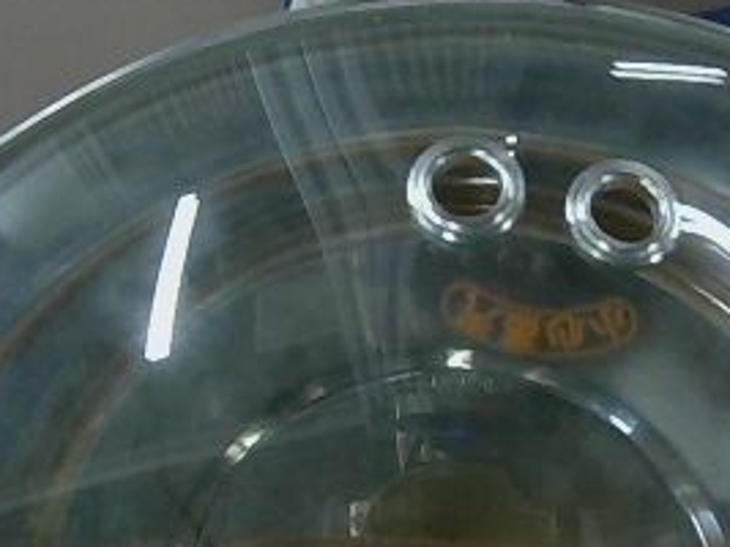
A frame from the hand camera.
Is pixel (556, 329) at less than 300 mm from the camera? yes
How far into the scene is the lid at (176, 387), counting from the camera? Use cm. around 25.0 cm
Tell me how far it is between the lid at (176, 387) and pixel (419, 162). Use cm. around 6.9 cm
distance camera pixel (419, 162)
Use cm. around 22.3 cm
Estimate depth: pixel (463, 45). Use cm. around 20.7 cm
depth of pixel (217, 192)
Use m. around 0.224 m
